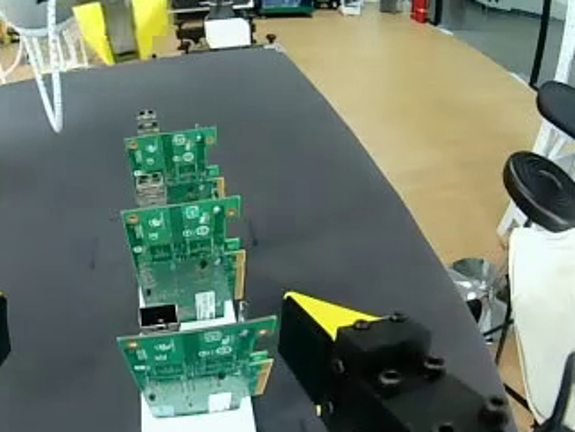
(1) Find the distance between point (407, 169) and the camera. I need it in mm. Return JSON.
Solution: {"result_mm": 1764}
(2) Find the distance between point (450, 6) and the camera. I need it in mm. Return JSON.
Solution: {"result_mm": 3596}
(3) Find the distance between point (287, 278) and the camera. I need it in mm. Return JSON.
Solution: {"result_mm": 347}
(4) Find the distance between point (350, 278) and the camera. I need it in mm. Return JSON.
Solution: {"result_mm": 352}
